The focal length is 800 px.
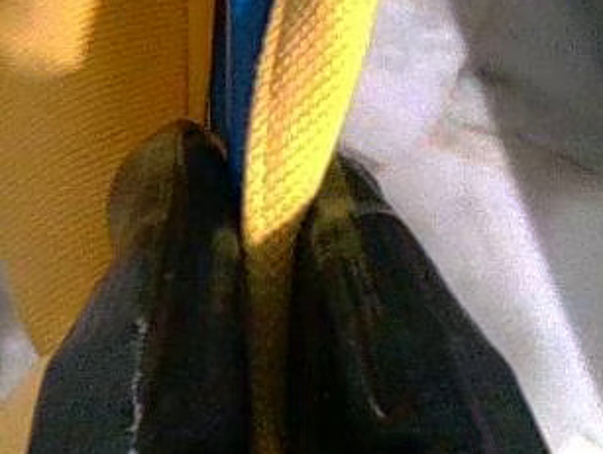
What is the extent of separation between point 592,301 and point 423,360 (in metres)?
0.725

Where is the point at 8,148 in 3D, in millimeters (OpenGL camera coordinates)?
(-44, 12, -114)

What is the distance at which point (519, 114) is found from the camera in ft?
2.535

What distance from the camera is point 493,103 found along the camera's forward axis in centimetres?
77.1

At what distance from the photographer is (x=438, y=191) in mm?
744

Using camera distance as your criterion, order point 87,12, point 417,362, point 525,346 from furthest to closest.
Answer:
1. point 525,346
2. point 87,12
3. point 417,362

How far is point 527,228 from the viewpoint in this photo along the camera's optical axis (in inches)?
29.57

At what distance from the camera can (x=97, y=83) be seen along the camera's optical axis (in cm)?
10.9

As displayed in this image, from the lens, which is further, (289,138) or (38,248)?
(38,248)

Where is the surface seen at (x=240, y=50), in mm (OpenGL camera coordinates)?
(-6, 16, -72)

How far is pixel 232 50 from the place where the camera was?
0.073 m

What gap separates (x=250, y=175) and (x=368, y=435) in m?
0.024

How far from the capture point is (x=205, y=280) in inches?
2.58

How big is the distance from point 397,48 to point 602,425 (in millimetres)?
372

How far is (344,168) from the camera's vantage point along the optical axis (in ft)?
0.249

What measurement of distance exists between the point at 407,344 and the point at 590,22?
2.684 ft

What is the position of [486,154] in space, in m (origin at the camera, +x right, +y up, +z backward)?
(0.167, 0.069, -0.759)

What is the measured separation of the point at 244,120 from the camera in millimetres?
73

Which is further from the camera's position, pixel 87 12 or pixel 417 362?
pixel 87 12

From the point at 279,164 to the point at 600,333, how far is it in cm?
72.2

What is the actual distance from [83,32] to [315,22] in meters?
0.053

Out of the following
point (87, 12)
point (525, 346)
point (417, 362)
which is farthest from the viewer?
point (525, 346)
